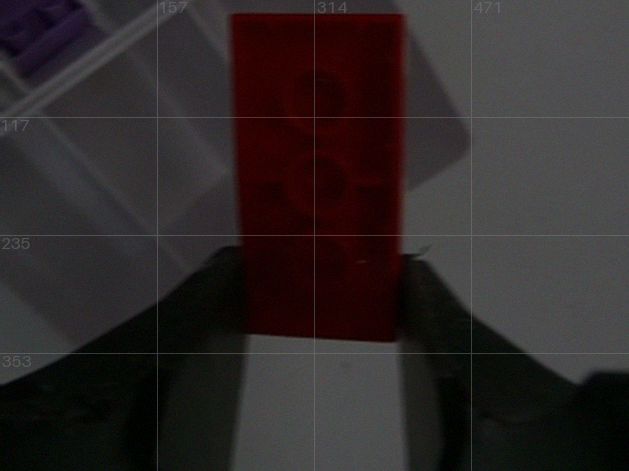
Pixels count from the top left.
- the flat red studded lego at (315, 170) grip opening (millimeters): 33
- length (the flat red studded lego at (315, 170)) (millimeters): 64
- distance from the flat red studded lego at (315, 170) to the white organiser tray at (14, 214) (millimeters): 203
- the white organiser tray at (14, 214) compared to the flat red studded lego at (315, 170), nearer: flat red studded lego
